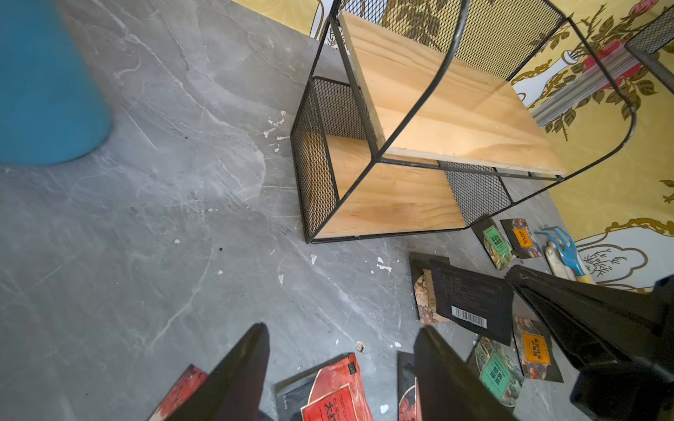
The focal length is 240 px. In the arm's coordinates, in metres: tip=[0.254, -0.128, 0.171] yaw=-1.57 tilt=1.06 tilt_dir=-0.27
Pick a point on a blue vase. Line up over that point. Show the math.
Blue vase: pixel (61, 88)
Where the gripper would land: (265, 345)
Gap right in the image: about -0.188 m
Gap up in the image: about 0.158 m
Image right, in the arm's axes = (cos(yaw), sin(yaw)) = (cos(-1.57), sin(-1.57)) = (0.001, -1.000)
Image up, in the arm's axes = (-sin(yaw), cos(yaw)) = (1.000, 0.001)
Move = gap right * image right + gap up * image up = -0.188 * (0.001, -1.000) + 0.158 * (1.000, 0.001) = (0.158, 0.188) m
New position = tip + move = (0.254, -0.128) + (0.158, 0.188) = (0.412, 0.060) m
Distance to move = sqrt(0.158^2 + 0.188^2) = 0.246 m
Lined up already (within 0.02 m)? 0.246 >= 0.02, so no
